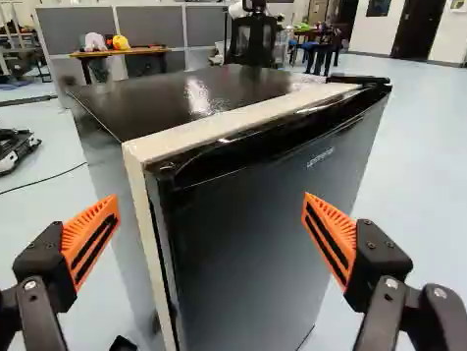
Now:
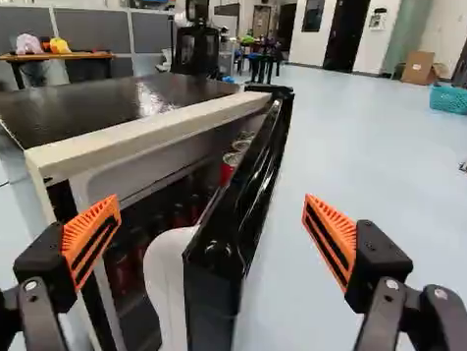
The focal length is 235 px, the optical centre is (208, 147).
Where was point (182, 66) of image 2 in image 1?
[238, 58]
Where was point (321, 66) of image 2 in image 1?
[389, 55]
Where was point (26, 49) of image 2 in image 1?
[93, 46]
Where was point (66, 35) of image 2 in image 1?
[126, 32]
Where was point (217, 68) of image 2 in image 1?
[272, 59]
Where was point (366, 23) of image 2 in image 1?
[447, 4]
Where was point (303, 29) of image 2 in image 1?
[368, 14]
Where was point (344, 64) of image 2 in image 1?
[418, 52]
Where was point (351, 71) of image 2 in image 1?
[427, 60]
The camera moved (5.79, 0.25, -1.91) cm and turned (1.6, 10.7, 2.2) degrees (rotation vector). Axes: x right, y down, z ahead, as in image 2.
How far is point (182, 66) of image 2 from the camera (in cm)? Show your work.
Match in image 1: (238, 58)
Lens distortion: small
With the camera's turn undone = (238, 58) rotated by (-1.6, -10.7, -2.2) degrees = (191, 66)
Shift in x = 191 − 182 = 9 px, too small to triangulate
Depth by eye ≈ 203.3 cm
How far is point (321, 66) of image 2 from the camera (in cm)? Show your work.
Match in image 1: (389, 55)
Lens distortion: small
With the camera's turn undone = (389, 55) rotated by (-1.6, -10.7, -2.2) degrees = (323, 67)
Shift in x = 323 − 321 = 2 px, too small to triangulate
Depth by eye ≈ 672.3 cm
